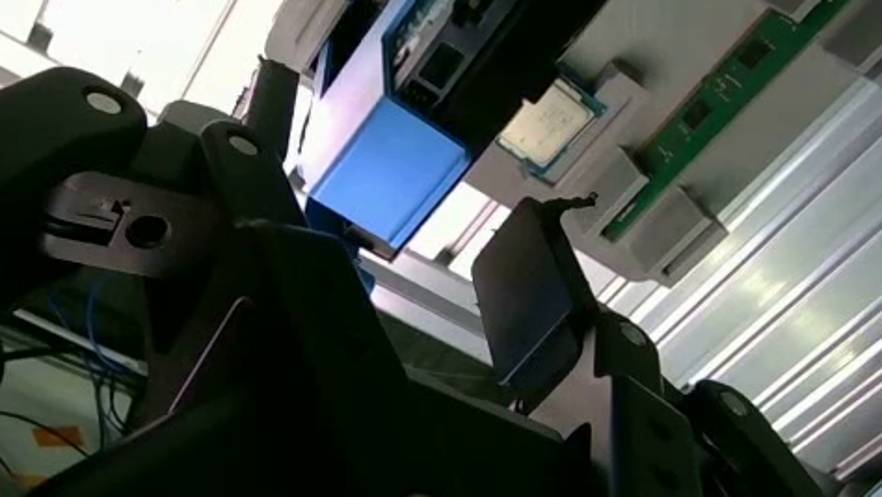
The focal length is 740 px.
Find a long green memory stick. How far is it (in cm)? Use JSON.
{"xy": [775, 43], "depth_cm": 26.5}
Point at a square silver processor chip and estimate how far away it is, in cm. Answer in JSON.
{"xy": [542, 129], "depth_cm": 28.7}
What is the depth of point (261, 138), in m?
0.119
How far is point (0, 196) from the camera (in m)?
0.080
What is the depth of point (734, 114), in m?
0.268
